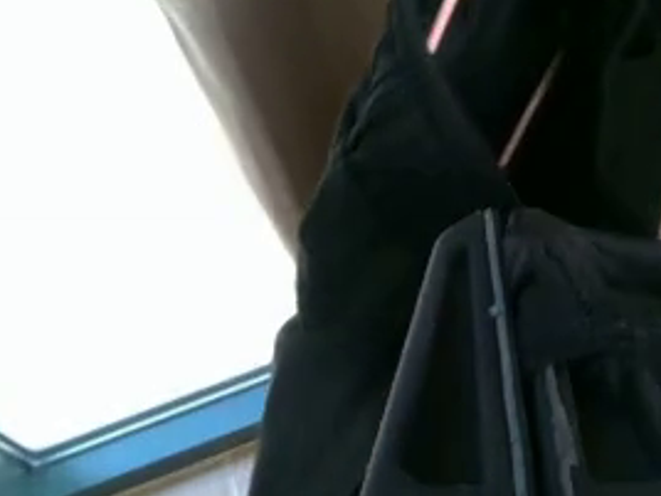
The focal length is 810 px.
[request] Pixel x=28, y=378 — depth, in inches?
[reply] Close to 48.4 in.
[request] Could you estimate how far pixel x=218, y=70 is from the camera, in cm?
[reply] Pixel x=218, y=70 sits about 51.3 cm away.
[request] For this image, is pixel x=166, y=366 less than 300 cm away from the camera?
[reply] Yes.
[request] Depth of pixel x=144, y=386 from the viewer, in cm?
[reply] Depth: 132.4 cm.
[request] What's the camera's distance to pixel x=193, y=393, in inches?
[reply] Depth: 54.5 in.
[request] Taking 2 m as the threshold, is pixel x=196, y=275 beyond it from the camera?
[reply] No.
